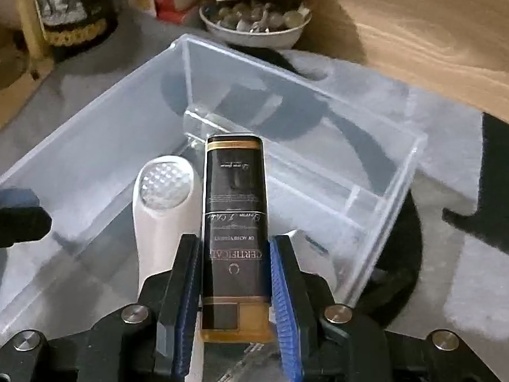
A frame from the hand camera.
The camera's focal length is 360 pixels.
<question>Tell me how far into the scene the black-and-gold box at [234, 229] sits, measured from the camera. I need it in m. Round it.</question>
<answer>0.12 m</answer>
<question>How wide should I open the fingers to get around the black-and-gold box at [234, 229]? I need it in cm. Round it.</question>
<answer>2 cm</answer>
